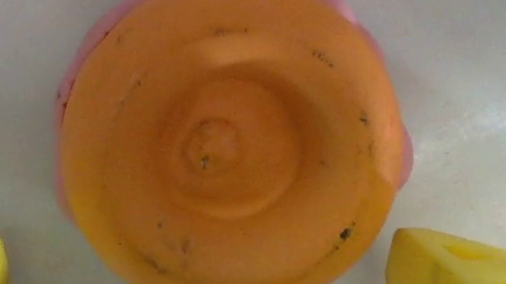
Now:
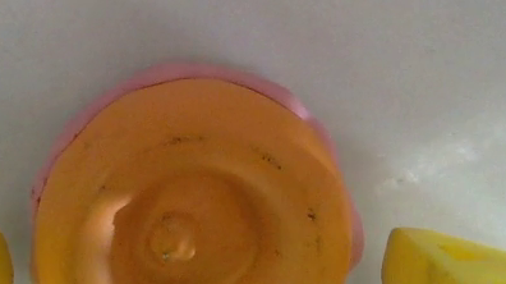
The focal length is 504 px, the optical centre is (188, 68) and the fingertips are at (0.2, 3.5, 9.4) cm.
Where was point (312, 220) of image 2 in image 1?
[364, 125]
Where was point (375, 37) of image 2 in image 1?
out of view
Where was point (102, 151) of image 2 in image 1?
[138, 44]
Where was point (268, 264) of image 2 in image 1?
[312, 177]
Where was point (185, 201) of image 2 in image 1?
[225, 106]
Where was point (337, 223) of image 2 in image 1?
[392, 128]
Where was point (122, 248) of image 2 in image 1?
[157, 153]
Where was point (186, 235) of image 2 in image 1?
[225, 142]
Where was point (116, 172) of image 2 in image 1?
[154, 65]
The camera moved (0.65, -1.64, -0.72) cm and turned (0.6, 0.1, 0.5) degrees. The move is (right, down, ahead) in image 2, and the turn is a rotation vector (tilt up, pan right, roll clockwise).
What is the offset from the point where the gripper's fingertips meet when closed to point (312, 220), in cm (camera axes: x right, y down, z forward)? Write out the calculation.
Same point in image 1: (364, 125)
Lens distortion: small
With the camera's turn undone = (364, 125) rotated by (-0.6, -0.1, -0.5) degrees = (364, 129)
Disparity in y = 129 - 220 = -91 px
Pixels from centre = 129 - 68 = 61 px
Depth = (focal length · move down - pixels from centre · move ahead) / disparity = (504 · (-1.64) - 61 · (-0.72)) / (-91) = (-826.56 - (-43.92)) / (-91) = -782.64 / (-91) = 8.6 cm
Right of the camera = (x - centre x) · depth / focal length = (312 - 188) · 8.6 / 504 = 2.1 cm
Down from the camera = (y - centre y) · depth / focal length = (220 - 68) · 8.6 / 504 = 2.6 cm
Offset = (right, down, depth) - fingertips = (2.1, 2.6, 8.6) - (0.2, 3.5, 9.4) = (1.9, -0.9, -0.8) cm
Between the fingers? maybe
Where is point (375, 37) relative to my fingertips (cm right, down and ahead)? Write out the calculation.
Same point in image 1: out of view, so can't triangulate
Depth by eye ≈ 10.2 cm
Right of the camera = (x - centre x) · depth / focal length = (375 - 188) · 10.2 / 504 = 3.8 cm
Down from the camera = (y - centre y) · depth / focal length = (37 - 68) · 10.2 / 504 = -0.6 cm
Offset = (right, down, depth) - fingertips = (3.8, -0.6, 10.2) - (0.2, 3.5, 9.4) = (3.6, -4.1, 0.8) cm
Between the fingers? no
